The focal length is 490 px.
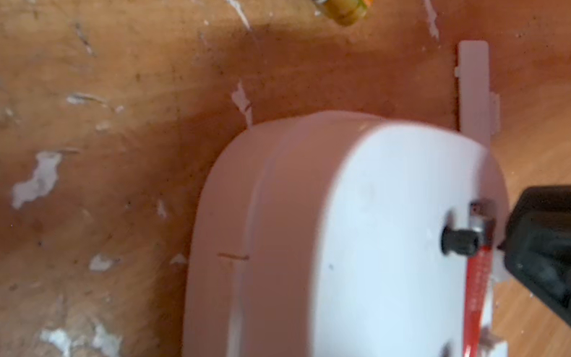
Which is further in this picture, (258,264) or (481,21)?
(481,21)

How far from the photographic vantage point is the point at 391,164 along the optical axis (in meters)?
0.100

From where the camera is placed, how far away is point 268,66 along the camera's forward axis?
0.419 ft

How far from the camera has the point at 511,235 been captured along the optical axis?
5.12 inches

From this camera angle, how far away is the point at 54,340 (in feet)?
0.293

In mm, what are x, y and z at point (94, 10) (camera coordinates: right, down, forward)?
(-38, -31, 92)

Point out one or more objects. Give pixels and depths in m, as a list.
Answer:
- red battery (477, 296): 0.125 m

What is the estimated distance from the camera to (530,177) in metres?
0.271

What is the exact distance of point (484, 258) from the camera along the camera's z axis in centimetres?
12.9

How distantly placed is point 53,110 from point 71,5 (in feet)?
0.063

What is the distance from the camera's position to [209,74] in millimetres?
113

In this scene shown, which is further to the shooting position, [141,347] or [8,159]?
[141,347]

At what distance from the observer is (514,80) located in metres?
0.251

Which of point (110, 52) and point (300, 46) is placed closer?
point (110, 52)

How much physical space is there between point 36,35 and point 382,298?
3.16 inches

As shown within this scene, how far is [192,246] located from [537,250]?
86 mm

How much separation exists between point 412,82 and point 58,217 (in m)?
0.134

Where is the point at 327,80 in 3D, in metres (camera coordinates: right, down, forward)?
(0.012, -0.028, 0.145)
